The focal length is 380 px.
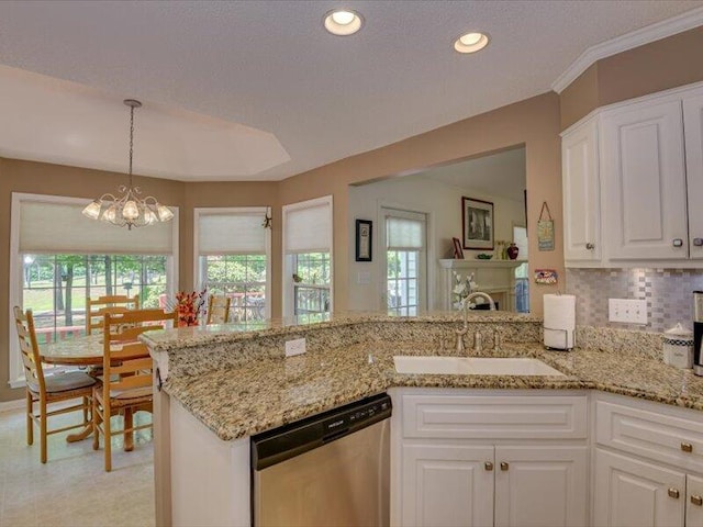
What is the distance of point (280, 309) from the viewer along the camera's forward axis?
15.2 ft

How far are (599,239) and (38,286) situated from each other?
186 inches

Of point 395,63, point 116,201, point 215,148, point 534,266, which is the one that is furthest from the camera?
point 215,148

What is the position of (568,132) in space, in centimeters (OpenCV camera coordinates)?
(124, -75, 214)

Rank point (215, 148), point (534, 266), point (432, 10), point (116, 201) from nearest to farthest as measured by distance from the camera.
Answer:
point (432, 10)
point (534, 266)
point (116, 201)
point (215, 148)

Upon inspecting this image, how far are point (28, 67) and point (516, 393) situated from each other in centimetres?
291

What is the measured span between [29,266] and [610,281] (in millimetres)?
4847

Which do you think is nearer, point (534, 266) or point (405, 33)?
point (405, 33)

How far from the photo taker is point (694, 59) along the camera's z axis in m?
1.69

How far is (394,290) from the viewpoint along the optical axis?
14.1 feet

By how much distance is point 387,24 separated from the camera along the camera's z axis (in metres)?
1.66

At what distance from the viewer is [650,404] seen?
145 centimetres

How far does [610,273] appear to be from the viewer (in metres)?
2.05

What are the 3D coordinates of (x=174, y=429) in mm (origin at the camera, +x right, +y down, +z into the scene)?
(-737, 691, 1564)

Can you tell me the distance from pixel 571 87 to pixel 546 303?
122cm

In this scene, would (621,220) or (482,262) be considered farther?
(482,262)

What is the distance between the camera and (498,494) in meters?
1.62

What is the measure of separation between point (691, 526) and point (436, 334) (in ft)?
4.29

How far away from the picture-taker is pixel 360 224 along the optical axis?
384 cm

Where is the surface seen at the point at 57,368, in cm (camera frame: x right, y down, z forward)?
(-303, 108, 388)

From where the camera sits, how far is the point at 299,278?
448 cm

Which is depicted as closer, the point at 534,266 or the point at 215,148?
the point at 534,266

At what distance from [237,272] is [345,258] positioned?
1689 millimetres
